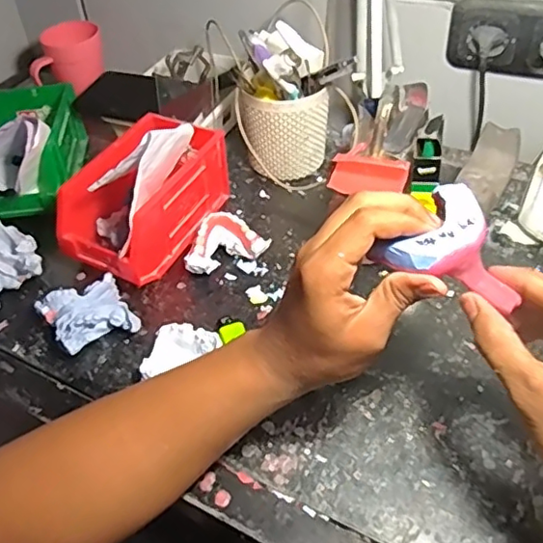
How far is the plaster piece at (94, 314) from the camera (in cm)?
53.4
